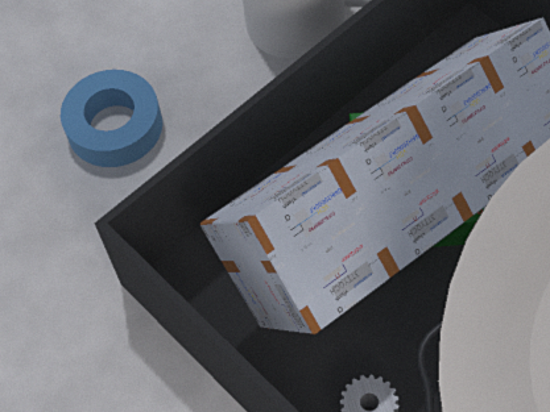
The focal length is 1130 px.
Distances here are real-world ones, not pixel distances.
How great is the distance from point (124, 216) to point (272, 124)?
0.360ft

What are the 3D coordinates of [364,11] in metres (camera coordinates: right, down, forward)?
(0.052, -0.113, 0.658)

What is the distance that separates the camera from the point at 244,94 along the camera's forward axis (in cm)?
72.7

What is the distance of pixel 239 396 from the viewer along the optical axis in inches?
23.86

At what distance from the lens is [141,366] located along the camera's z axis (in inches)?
25.07

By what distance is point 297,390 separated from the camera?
0.620 meters

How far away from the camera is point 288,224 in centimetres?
54.7

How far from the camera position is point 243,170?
672 millimetres

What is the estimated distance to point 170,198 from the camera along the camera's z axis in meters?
0.631

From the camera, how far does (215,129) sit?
0.624 meters

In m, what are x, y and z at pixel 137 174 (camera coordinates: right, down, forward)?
(-0.085, -0.020, 0.702)
